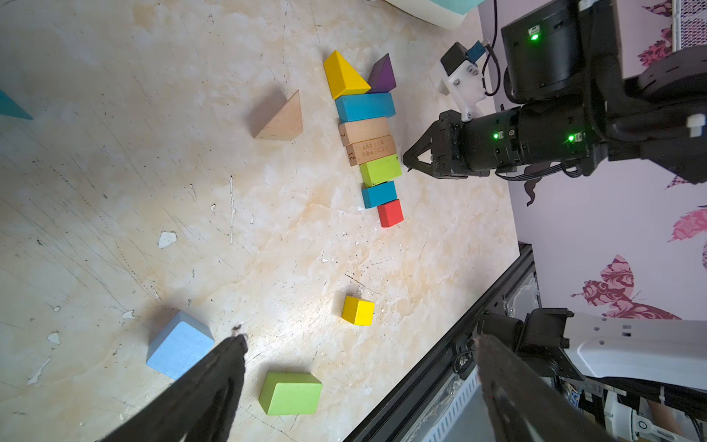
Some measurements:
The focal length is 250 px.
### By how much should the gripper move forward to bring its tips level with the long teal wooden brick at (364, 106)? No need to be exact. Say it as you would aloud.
Two hundred seventy-three millimetres

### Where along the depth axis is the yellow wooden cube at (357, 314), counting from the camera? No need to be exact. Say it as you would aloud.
Two hundred seventy-six millimetres

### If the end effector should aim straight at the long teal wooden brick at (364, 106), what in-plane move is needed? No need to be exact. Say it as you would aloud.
Twelve millimetres right; fifty-eight millimetres up

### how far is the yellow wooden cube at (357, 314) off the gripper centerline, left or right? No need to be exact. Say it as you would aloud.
Two millimetres right

